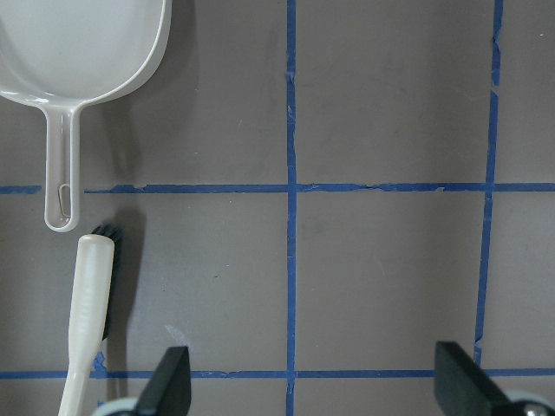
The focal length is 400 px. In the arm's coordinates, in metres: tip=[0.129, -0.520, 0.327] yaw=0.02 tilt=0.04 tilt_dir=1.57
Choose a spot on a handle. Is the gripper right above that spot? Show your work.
Handle: pixel (62, 120)
Going straight down, the gripper lands at: (290, 237)
Error right in the image ≈ -0.227 m
Error up in the image ≈ 0.135 m
Image right, in the arm's axes = (cos(yaw), sin(yaw)) = (cos(0.02), sin(0.02)) = (1.000, 0.020)
Image up, in the arm's axes = (-sin(yaw), cos(yaw)) = (-0.020, 1.000)
Move = error right × image right + error up × image up = -0.227 × (1.000, 0.020) + 0.135 × (-0.020, 1.000) = (-0.230, 0.130) m
New position = tip + move = (0.129, -0.520) + (-0.230, 0.130) = (-0.101, -0.390) m
Distance to move = √((-0.230)² + 0.130²) = 0.264 m
Lined up (within 0.02 m)? 0.264 ≥ 0.02, so no
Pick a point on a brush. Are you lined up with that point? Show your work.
Brush: pixel (97, 262)
Going straight down, the gripper lands at: (290, 237)
Error right in the image ≈ -0.212 m
Error up in the image ≈ -0.015 m
Image right, in the arm's axes = (cos(yaw), sin(yaw)) = (cos(0.02), sin(0.02)) = (1.000, 0.020)
Image up, in the arm's axes = (-sin(yaw), cos(yaw)) = (-0.020, 1.000)
Move = error right × image right + error up × image up = -0.212 × (1.000, 0.020) + (-0.015) × (-0.020, 1.000) = (-0.212, -0.019) m
New position = tip + move = (0.129, -0.520) + (-0.212, -0.019) = (-0.083, -0.539) m
Distance to move = √((-0.212)² + (-0.019)²) = 0.213 m
Lined up (within 0.02 m)? 0.213 ≥ 0.02, so no
